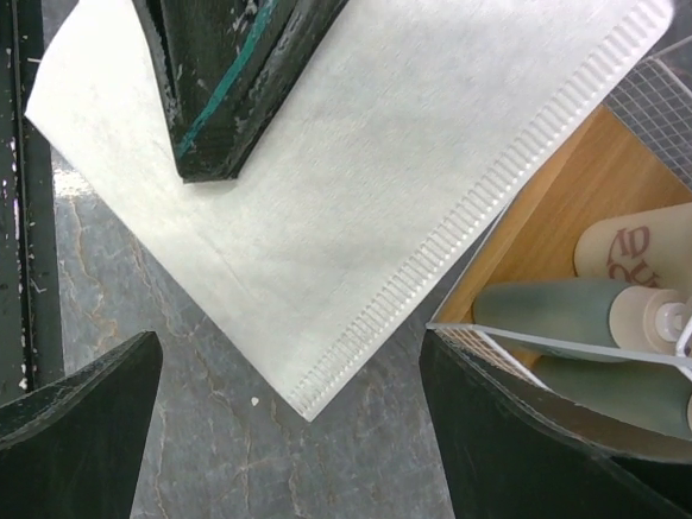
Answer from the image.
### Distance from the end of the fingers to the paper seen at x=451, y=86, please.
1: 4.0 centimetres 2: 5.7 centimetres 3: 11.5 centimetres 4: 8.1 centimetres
4: 8.1 centimetres

